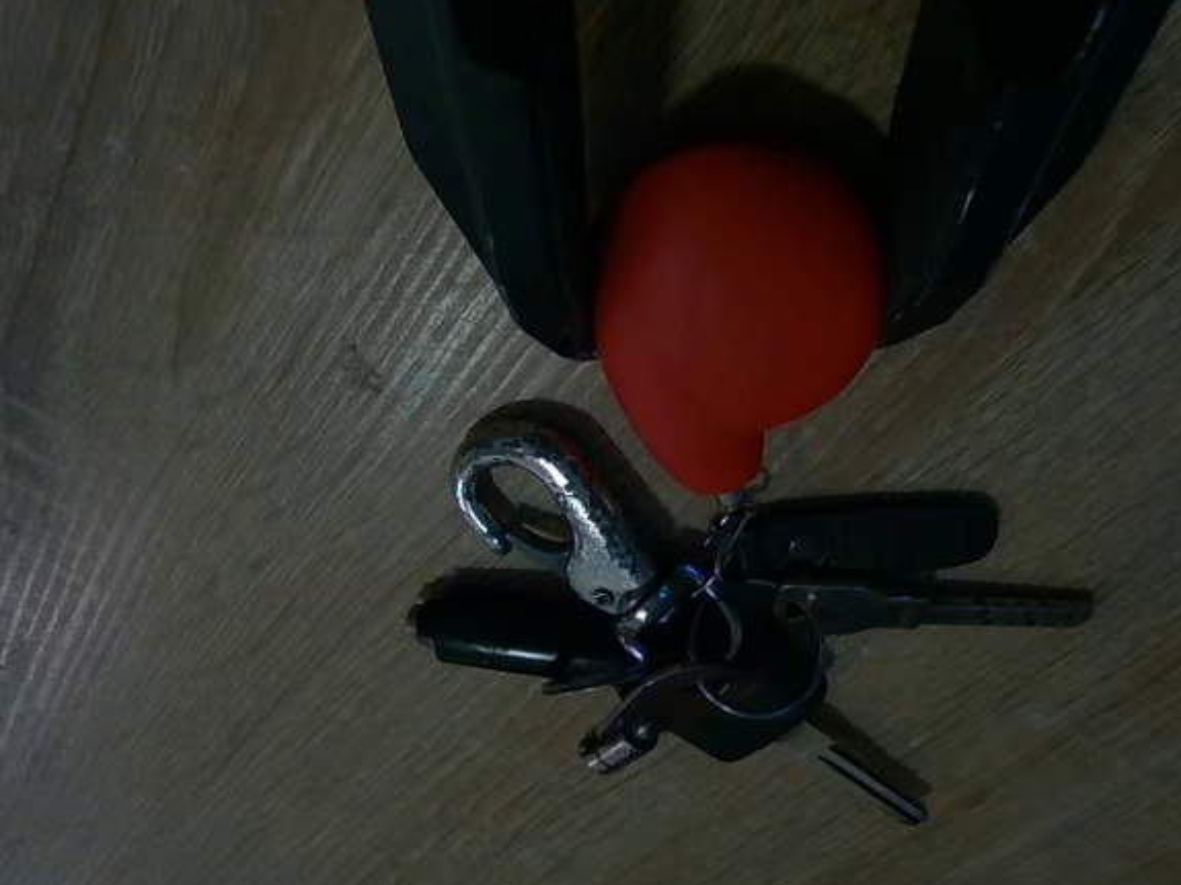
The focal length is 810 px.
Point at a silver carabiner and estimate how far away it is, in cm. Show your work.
Location: (604, 565)
Edge pixels: (468, 433), (638, 603)
Span in the image = √((638 - 468)² + (603 - 433)²) = 240 px
True span ≈ 3.9 cm
Depth = focal length × true span / span in the image = 810 × 3.9 / 240 = 13.2 cm
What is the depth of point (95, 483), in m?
0.143
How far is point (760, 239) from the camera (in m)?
0.088
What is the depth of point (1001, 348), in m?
0.117
